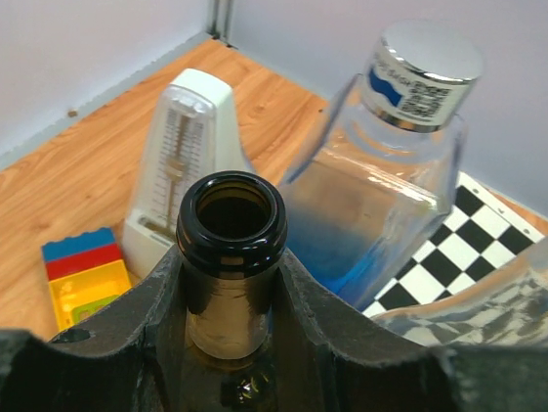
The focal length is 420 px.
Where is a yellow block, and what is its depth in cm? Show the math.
Pixel: (92, 288)
Opposite edges: (53, 306), (129, 282)
Apparent size = √((129 - 53)² + (306 - 282)²) = 80 px
True size ≈ 6.7 cm
Depth = focal length · true size / apparent size = 420 · 6.7 / 80 = 35.2 cm
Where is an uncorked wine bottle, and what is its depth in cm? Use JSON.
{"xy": [232, 215], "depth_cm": 11.7}
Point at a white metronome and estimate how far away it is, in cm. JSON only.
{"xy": [192, 146], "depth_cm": 29.2}
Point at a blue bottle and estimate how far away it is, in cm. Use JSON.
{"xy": [367, 185], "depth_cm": 14.5}
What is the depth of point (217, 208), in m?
0.115
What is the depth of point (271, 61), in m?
0.705
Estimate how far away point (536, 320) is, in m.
0.135
